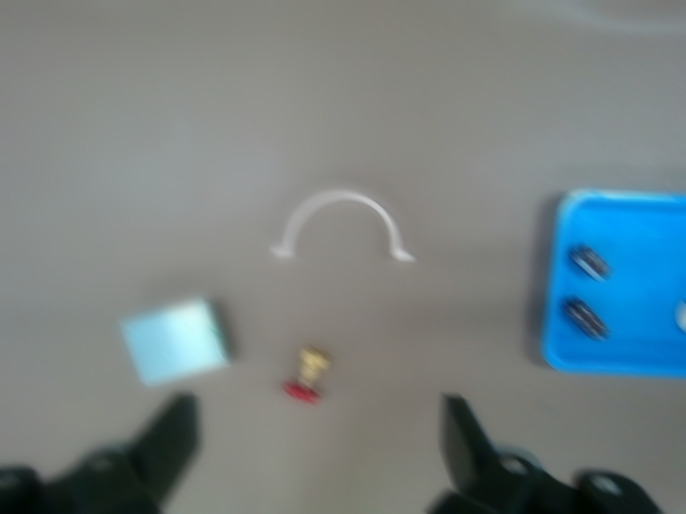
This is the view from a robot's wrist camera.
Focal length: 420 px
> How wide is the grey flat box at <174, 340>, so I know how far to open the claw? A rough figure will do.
I'd say 14 cm.
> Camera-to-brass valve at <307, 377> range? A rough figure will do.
It's about 61 cm away.
